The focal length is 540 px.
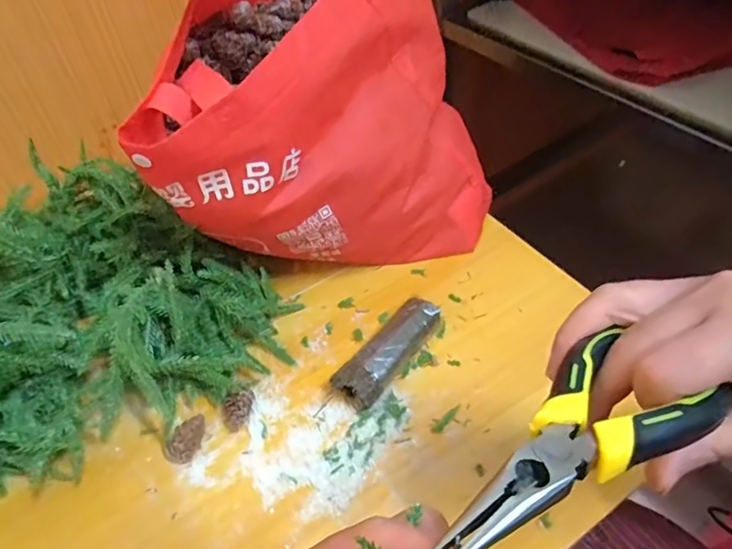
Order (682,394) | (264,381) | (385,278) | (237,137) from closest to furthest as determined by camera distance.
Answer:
(682,394)
(237,137)
(264,381)
(385,278)

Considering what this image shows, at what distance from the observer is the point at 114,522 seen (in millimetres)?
383

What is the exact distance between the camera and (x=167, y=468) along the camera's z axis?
405 mm

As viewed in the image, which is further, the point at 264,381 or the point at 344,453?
the point at 264,381

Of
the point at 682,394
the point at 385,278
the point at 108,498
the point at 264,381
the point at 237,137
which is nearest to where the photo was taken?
the point at 682,394

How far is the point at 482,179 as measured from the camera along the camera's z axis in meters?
0.55

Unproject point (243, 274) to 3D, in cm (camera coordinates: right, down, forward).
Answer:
(-11.0, 0.0, 48.5)

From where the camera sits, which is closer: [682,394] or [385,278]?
[682,394]

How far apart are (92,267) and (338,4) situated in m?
0.31

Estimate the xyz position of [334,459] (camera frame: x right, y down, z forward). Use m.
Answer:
(-0.023, 0.136, 0.401)

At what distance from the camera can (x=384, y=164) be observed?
0.46m

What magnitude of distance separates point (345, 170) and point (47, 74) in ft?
1.17

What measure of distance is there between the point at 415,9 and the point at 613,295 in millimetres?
349

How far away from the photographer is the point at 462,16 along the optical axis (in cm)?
79.9

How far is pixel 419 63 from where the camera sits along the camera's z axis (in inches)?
19.11

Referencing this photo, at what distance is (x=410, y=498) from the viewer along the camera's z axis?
1.272ft

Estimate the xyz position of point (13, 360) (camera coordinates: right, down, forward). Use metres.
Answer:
(-0.255, 0.062, 0.393)

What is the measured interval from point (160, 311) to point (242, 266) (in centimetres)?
8.9

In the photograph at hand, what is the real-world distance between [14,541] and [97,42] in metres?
0.47

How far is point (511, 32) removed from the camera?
0.77 meters

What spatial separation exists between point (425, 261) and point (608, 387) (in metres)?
0.32

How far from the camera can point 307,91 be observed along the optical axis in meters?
0.40

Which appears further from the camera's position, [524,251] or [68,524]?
[524,251]
